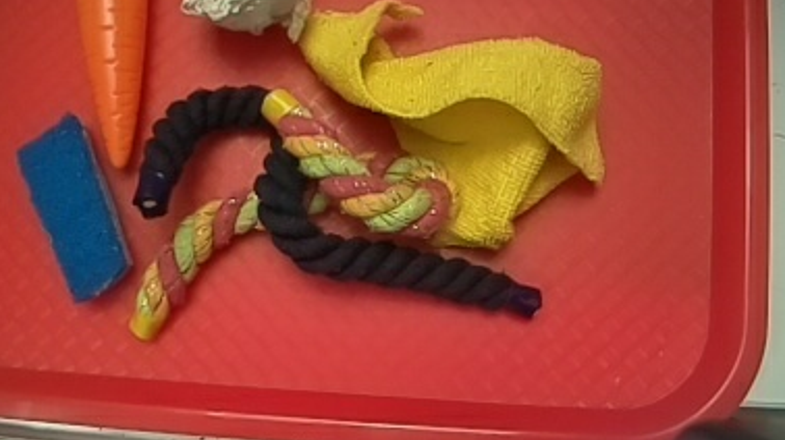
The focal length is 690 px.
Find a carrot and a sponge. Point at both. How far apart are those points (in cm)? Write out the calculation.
Carrot: pixel (113, 21), depth ≈ 28.7 cm
Sponge: pixel (71, 204), depth ≈ 28.8 cm
Offset across the image ≈ 8.0 cm
Depth offset = 28.8 - 28.7 = 0.1 cm
Straight-line distance = sqrt(offset across the image^2 + depth offset^2) = sqrt(8.0^2 + 0.1^2) = 8.0 cm
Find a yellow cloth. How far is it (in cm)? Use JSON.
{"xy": [480, 117], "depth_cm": 26.3}
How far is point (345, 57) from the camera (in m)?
0.269
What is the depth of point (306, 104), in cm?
29.4
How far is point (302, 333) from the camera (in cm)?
28.8
